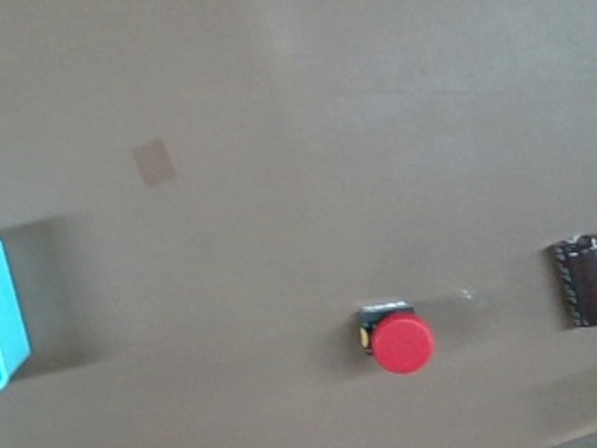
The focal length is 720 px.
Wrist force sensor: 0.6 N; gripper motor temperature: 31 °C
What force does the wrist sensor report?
0.6 N
I want to know how far pixel 199,2 is from the camera. No need to be exact.
20in
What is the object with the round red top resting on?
A brownish-grey surface
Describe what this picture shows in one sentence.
A plain brownish-grey surface seen from above holds a small item with a round red top, with a bright blue object partly visible at the left edge and a dark patterned object at the right edge.
Guess how far the point at 257,41 is from the lens. No need to be exact.
21in
